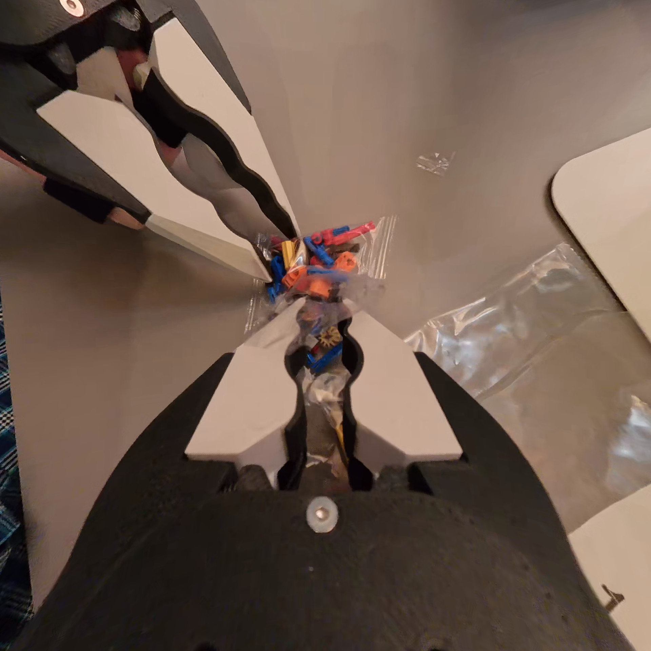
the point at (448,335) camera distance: 15.7 centimetres
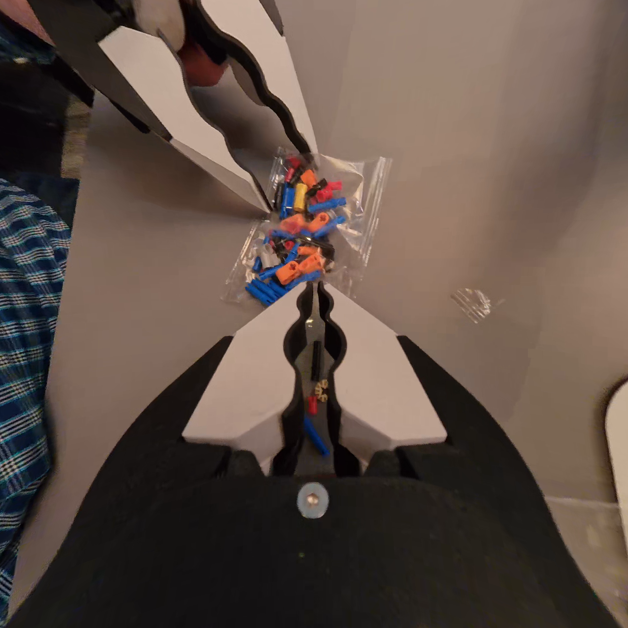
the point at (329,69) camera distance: 19.6 centimetres
